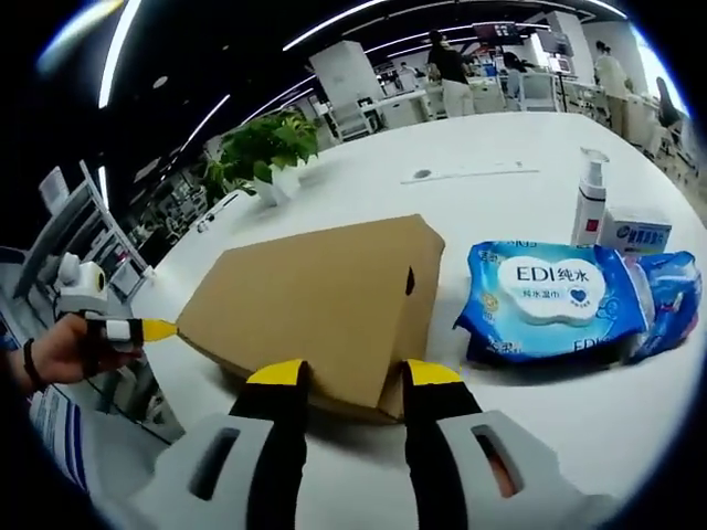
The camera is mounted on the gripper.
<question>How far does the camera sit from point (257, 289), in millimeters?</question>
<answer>187 mm</answer>
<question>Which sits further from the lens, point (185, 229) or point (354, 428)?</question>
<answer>point (185, 229)</answer>
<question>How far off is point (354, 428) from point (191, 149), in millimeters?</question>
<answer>6847 mm</answer>
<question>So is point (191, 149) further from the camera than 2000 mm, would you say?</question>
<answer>yes</answer>
